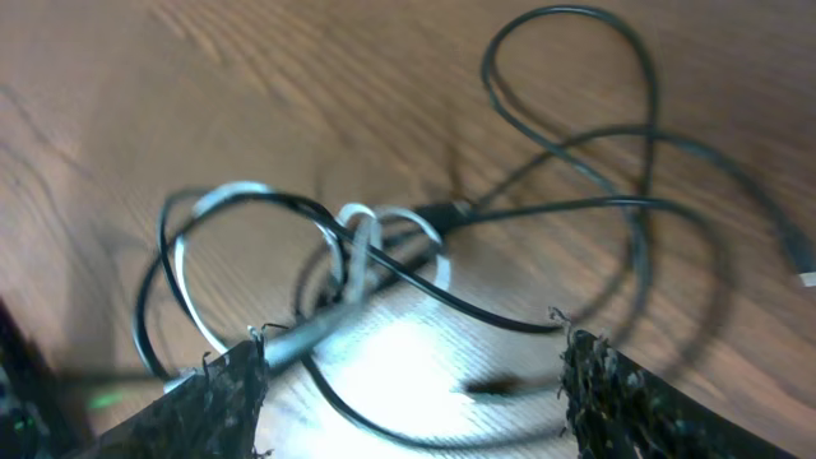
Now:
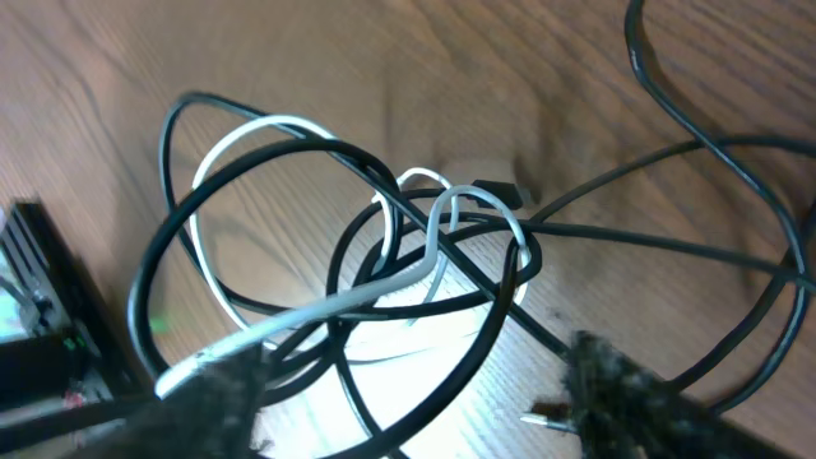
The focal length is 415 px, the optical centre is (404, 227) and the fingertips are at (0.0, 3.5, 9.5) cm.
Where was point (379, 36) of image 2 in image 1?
[284, 124]
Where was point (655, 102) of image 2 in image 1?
[514, 127]
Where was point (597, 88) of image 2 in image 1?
[471, 128]
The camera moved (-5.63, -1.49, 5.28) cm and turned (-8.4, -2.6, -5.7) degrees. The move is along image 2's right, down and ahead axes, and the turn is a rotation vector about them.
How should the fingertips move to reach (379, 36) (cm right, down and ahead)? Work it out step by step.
Same point in image 1: (284, 124)
Lens distortion: small
Without the rotation = (284, 124) rotated by (8.4, 2.6, 5.7) degrees = (313, 47)
Shift in x = 313 - 379 = -66 px
Pixels from centre = 313 - 404 = -91 px
Depth = (focal length * move right - pixels from centre * move ahead) / shift = (415 * (-5.63) - (-91) * 5.28) / (-66) = (-2336.45 - (-480.48)) / (-66) = -1855.97 / (-66) = 28.1 cm
Right of the camera = (x - centre x) * depth / focal length = (379 - 404) * 28.1 / 415 = -1.7 cm
Down from the camera = (y - centre y) * depth / focal length = (36 - 227) * 28.1 / 415 = -12.9 cm
From the fingertips = (right, down, depth) - fingertips = (-1.7, -12.9, 28.1) - (0.0, 3.5, 9.5) = (-1.7, -16.4, 18.6) cm
Would closing now pinch that exact spot? no
